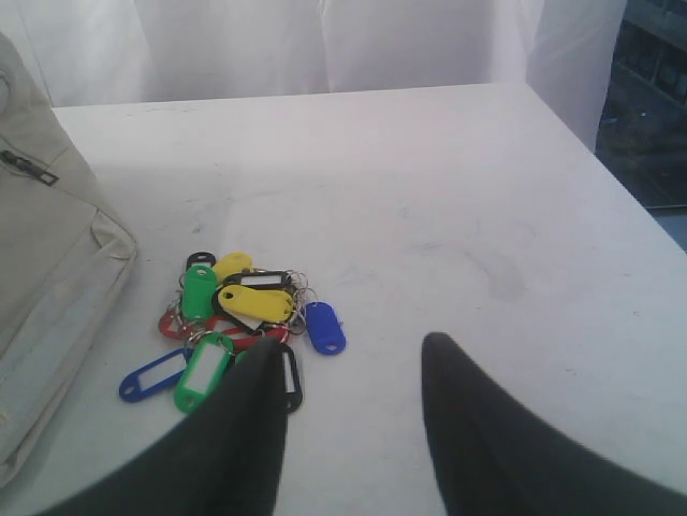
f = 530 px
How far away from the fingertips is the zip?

38.1 cm

